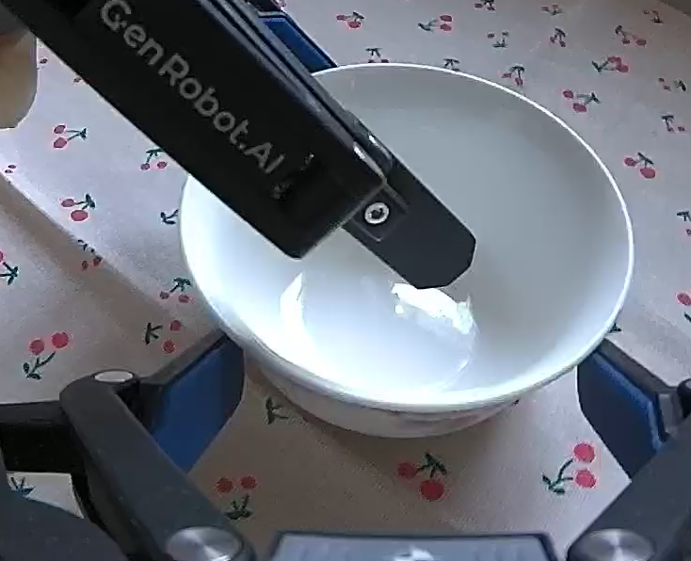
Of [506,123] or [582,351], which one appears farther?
[506,123]

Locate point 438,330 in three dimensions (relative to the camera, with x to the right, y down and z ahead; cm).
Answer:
(2.3, 1.3, 17.6)

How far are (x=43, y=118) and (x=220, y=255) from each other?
0.569 ft

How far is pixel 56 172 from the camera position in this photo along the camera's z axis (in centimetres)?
25.2

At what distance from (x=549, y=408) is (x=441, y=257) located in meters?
0.078

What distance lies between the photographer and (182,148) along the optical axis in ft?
0.291

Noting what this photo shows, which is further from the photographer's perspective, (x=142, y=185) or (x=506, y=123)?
(x=142, y=185)

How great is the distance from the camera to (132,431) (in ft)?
0.275

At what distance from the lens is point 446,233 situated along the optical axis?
5.21 inches

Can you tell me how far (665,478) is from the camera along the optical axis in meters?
0.070

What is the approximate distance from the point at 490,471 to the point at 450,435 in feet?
0.050

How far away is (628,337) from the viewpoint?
0.688 feet

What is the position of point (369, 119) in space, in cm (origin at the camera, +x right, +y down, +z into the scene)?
(0.6, -4.3, 18.3)

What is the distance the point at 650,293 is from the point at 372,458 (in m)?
0.109

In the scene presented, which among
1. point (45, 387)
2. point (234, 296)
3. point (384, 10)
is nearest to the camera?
point (234, 296)

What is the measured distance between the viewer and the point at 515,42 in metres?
0.301

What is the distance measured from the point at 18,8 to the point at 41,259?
0.545 ft

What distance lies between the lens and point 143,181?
0.820 feet

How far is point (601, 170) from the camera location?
0.515ft

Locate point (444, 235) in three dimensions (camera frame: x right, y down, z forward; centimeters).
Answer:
(1.9, -0.8, 13.2)

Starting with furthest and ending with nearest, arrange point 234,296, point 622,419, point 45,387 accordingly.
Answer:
point 45,387 > point 234,296 > point 622,419

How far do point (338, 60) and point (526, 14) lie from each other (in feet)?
0.327

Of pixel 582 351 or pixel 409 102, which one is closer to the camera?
pixel 582 351
